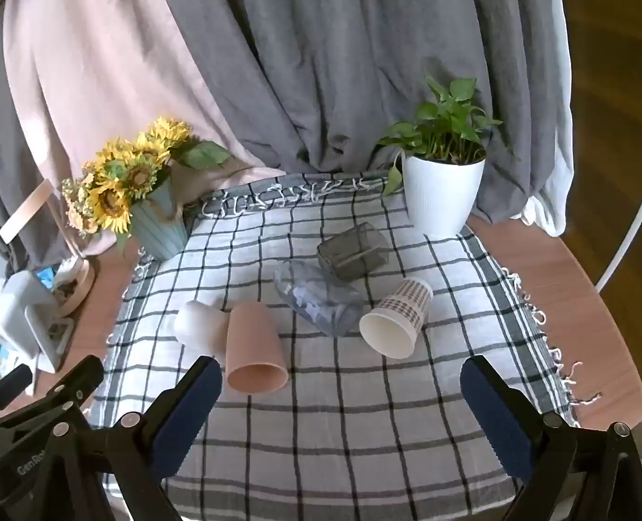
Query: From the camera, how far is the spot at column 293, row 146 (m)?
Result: The depth is 0.550 m.
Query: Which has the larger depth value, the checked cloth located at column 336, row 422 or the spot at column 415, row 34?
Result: The spot at column 415, row 34, it's more distant.
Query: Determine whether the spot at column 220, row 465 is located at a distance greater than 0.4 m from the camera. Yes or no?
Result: no
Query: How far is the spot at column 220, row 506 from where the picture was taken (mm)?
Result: Roughly 226 mm.
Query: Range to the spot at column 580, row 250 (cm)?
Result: Close to 38.4 cm.
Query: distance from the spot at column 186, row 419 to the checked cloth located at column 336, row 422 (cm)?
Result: I get 26.1 cm.
